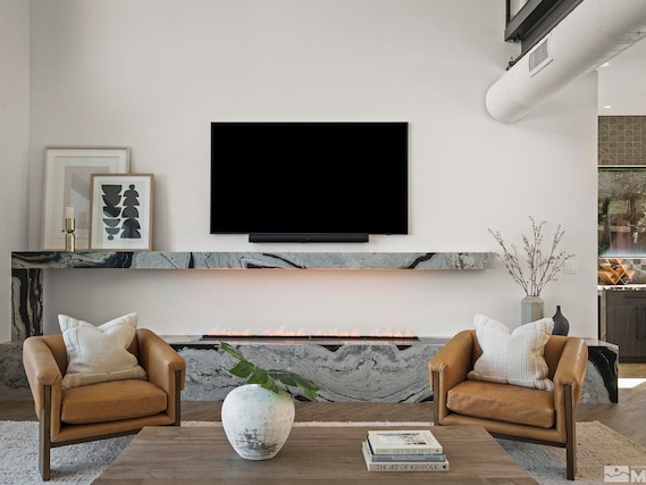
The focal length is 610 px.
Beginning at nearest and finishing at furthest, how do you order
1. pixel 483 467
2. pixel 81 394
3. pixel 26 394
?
pixel 483 467, pixel 81 394, pixel 26 394

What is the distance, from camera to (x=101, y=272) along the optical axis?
17.4 feet

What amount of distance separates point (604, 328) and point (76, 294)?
537 cm

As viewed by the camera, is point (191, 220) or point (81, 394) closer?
point (81, 394)

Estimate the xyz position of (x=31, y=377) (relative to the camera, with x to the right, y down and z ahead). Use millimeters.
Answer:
(-1562, 723, 3258)

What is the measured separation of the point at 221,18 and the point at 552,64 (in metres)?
2.85

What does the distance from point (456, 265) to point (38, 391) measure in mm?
3266

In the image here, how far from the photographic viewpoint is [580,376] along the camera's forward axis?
10.9 feet

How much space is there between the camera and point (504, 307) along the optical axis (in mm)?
5304

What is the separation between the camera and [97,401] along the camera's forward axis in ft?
10.6

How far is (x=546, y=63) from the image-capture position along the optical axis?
389cm

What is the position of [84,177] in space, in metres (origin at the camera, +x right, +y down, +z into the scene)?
(-2.07, -0.56, 5.30)

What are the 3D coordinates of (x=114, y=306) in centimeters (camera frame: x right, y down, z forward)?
(-182, 55, 532)

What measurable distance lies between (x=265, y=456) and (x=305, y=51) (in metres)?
3.80

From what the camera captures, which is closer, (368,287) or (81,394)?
(81,394)

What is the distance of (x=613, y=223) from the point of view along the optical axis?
7.37 meters

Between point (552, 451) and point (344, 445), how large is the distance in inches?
67.2

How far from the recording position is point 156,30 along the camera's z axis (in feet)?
17.4

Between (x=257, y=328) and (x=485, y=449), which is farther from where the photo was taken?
(x=257, y=328)

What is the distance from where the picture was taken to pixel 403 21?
5.32 m

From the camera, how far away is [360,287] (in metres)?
5.30

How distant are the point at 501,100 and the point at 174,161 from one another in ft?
9.07

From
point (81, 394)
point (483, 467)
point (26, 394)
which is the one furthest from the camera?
point (26, 394)
